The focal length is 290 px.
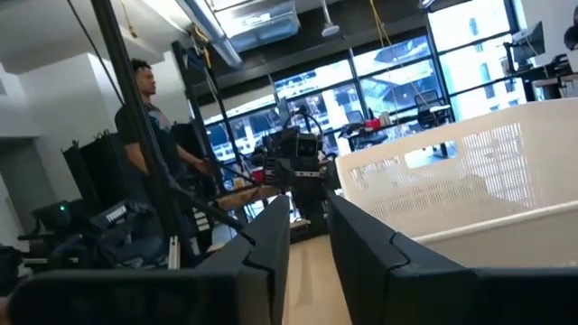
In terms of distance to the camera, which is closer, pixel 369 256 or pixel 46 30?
pixel 369 256

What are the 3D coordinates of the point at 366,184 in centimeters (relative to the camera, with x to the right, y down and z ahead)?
(12.7, 3.5, 48.1)

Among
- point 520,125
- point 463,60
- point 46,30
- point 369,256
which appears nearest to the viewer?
point 369,256

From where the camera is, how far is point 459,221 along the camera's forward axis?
0.474 m

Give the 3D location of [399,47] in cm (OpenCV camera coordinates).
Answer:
(153.8, -161.4, 404.9)

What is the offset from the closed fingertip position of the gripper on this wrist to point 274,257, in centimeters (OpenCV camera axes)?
(-1.4, 0.2, -4.7)

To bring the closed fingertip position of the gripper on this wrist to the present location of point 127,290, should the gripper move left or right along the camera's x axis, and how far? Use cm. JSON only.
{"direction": "left", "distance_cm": 2.9}

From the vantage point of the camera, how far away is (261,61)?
4.100 metres

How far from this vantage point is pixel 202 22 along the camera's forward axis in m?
2.997

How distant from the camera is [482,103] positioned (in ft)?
12.798

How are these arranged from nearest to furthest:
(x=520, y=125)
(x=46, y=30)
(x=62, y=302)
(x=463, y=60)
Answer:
(x=62, y=302) → (x=520, y=125) → (x=46, y=30) → (x=463, y=60)

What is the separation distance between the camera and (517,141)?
1.469 ft

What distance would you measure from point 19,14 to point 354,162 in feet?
12.024

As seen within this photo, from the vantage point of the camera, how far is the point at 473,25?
12.801ft

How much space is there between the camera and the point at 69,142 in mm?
3349

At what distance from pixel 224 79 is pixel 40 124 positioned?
2.229 meters

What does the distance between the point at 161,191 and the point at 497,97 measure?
14.771 feet

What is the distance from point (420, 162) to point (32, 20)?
3.783m

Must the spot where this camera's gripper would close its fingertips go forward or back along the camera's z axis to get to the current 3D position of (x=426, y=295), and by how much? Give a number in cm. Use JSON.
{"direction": "back", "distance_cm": 6.1}

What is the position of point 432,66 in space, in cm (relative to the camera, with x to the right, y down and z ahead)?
(198.3, -134.6, 403.1)

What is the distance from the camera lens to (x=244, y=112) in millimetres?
4190

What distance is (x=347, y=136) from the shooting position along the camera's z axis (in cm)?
399.8

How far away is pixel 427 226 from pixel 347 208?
1.474 ft

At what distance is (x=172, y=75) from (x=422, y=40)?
3336mm

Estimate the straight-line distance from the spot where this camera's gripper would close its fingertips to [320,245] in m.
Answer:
0.584

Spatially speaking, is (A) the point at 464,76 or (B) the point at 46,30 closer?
(B) the point at 46,30

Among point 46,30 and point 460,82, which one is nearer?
point 46,30
